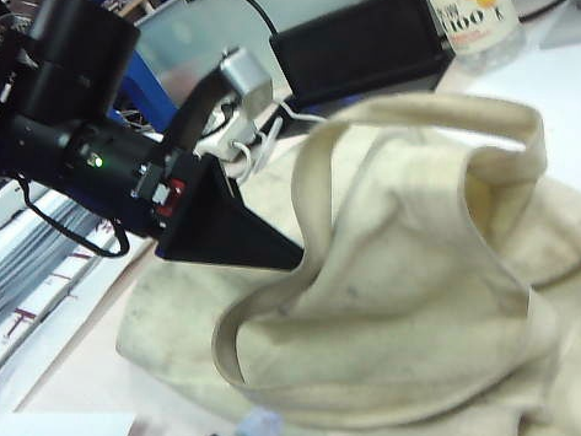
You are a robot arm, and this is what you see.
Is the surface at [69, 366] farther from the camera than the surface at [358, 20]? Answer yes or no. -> no
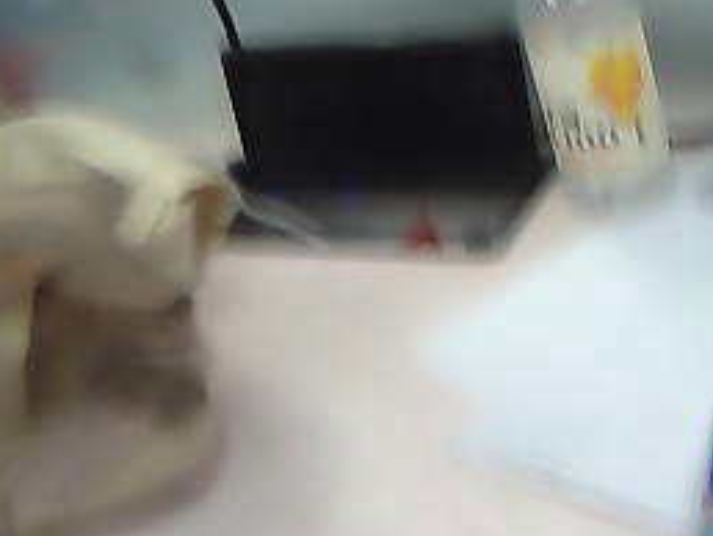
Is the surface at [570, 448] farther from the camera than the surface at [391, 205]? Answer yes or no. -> no
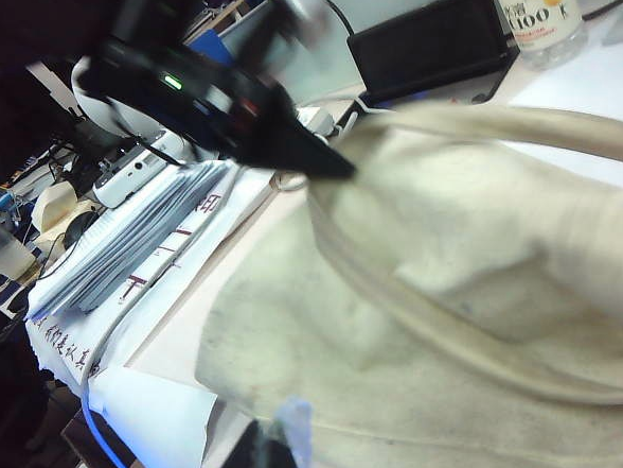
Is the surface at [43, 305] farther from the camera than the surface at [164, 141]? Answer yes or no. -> no
